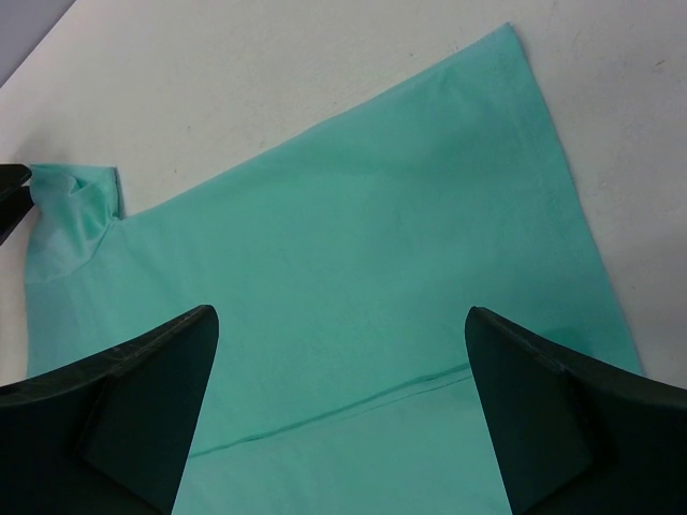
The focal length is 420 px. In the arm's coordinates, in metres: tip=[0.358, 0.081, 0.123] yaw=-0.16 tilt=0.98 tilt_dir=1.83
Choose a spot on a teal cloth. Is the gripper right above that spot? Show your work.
Teal cloth: at (341, 252)
Spot straight below the gripper: (439, 286)
Error right in the image ~ -0.067 m
Error up in the image ~ 0.021 m
Image right, in the arm's axes = (cos(yaw), sin(yaw)) = (cos(-0.16), sin(-0.16)) = (0.987, -0.159)
Image up, in the arm's axes = (-sin(yaw), cos(yaw)) = (0.159, 0.987)
Move = error right * image right + error up * image up = -0.067 * (0.987, -0.159) + 0.021 * (0.159, 0.987) = (-0.063, 0.031) m
New position = tip + move = (0.358, 0.081) + (-0.063, 0.031) = (0.295, 0.112) m
Length of the move = sqrt((-0.063)**2 + 0.031**2) = 0.070 m
Lined up (within 0.02 m)? 0.070 >= 0.02, so no
